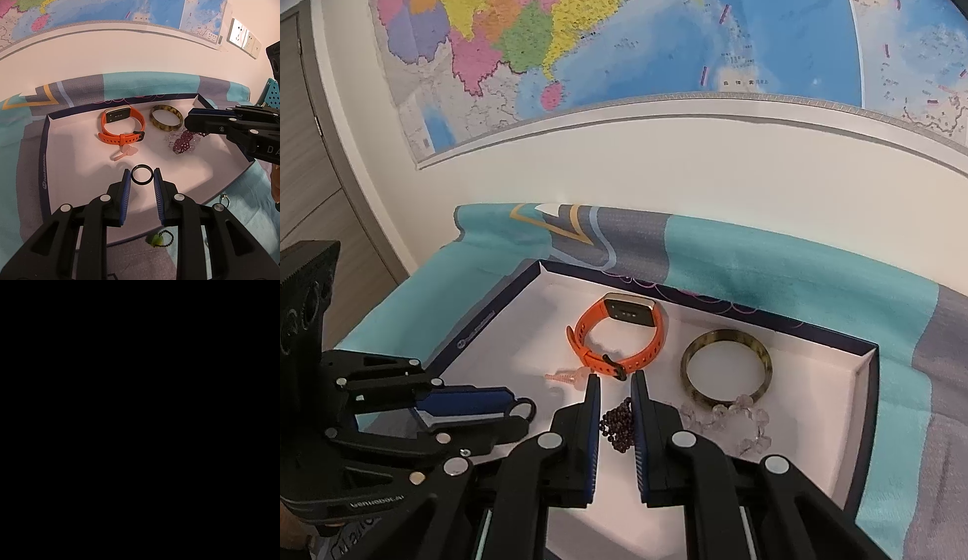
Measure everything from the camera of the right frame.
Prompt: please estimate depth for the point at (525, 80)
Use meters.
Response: approx. 0.270 meters

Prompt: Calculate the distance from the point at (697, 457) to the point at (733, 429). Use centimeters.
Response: approx. 10.2 centimeters

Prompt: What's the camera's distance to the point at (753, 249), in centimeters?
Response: approx. 23.4 centimeters

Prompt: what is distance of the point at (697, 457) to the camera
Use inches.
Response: approx. 2.7 inches

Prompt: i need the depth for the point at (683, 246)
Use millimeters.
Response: approx. 271 millimeters

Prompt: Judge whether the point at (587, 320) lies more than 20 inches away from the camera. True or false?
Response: false

